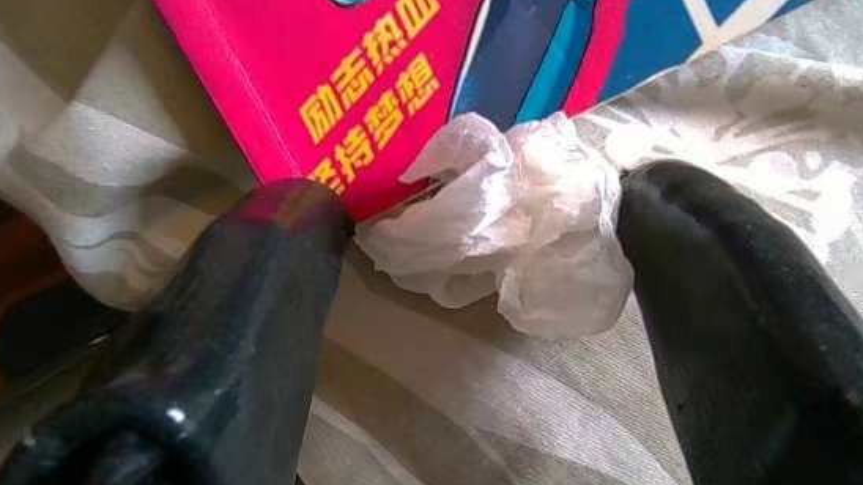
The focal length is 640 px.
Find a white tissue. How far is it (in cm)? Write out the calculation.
Pixel: (520, 219)
Edges: (482, 297), (539, 121)
Apparent span = sqrt((539 - 482)**2 + (297 - 121)**2) = 185 px
Actual span ~ 3.0 cm
Depth = focal length * actual span / apparent span = 640 * 3.0 / 185 = 10.4 cm
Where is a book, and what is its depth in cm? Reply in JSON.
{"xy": [345, 18], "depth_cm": 9.6}
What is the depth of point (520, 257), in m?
0.096
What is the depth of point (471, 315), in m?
0.117
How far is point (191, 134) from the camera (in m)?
0.100
